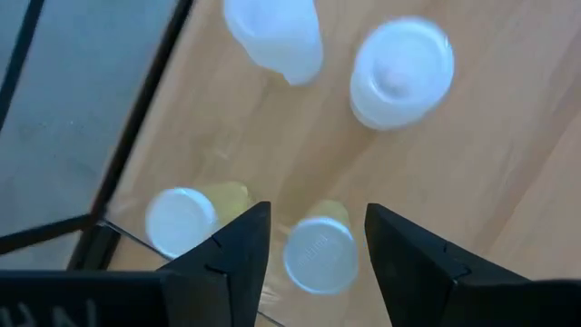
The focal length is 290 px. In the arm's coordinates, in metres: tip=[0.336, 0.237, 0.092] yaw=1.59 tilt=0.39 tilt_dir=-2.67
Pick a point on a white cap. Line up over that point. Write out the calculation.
White cap: at (320, 255)
Spot straight below the gripper: (320, 217)
Offset right in the picture ≈ 0.001 m
Offset up in the picture ≈ -0.012 m
Picture right, in the arm's axes = (cos(yaw), sin(yaw)) = (cos(1.59), sin(1.59)) = (-0.019, 1.000)
Picture up, in the arm's axes = (-sin(yaw), cos(yaw)) = (-1.000, -0.019)
Move = offset right × picture right + offset up × picture up = 0.001 × (-0.019, 1.000) + (-0.012) × (-1.000, -0.019) = (0.012, 0.001) m
Goal = tip + move = (0.336, 0.237) + (0.012, 0.001) = (0.348, 0.238) m
Length of the move = √(0.012² + 0.001²) = 0.012 m
Already lined up (within 0.02 m)? 0.012 < 0.02, so yes
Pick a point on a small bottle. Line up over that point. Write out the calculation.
Small bottle: at (402, 75)
Spot straight below the gripper: (320, 217)
Offset right in the picture ≈ 0.029 m
Offset up in the picture ≈ 0.049 m
Picture right, in the arm's axes = (cos(yaw), sin(yaw)) = (cos(1.59), sin(1.59)) = (-0.019, 1.000)
Picture up, in the arm's axes = (-sin(yaw), cos(yaw)) = (-1.000, -0.019)
Move = offset right × picture right + offset up × picture up = 0.029 × (-0.019, 1.000) + 0.049 × (-1.000, -0.019) = (-0.050, 0.028) m
Goal = tip + move = (0.336, 0.237) + (-0.050, 0.028) = (0.286, 0.265) m
Length of the move = √((-0.050)² + 0.028²) = 0.057 m
Already lined up (within 0.02 m)? 0.057 ≥ 0.02, so no
